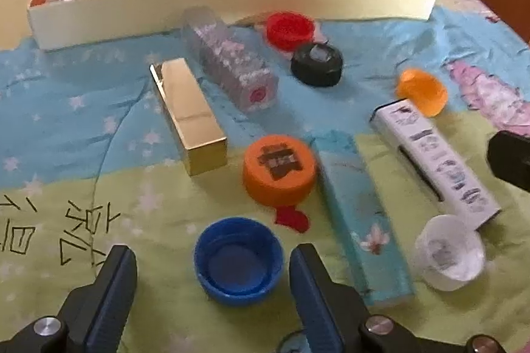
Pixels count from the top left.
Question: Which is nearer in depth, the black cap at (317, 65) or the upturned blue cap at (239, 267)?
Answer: The upturned blue cap

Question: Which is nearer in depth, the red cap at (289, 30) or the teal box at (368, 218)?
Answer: The teal box

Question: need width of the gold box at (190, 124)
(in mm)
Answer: Approximately 18 millimeters

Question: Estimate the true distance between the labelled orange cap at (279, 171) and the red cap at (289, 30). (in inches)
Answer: Approximately 4.7 inches

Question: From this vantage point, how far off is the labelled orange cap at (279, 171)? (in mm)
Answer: Approximately 147 millimeters

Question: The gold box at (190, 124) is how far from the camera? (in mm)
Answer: Approximately 158 millimeters

